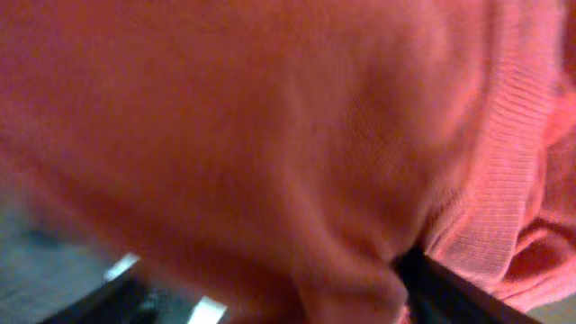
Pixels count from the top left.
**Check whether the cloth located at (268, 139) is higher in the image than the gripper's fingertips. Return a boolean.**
true

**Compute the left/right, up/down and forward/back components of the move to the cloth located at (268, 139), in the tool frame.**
left 0.5 cm, up 3.9 cm, forward 1.2 cm

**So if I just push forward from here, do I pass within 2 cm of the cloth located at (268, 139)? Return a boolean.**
false

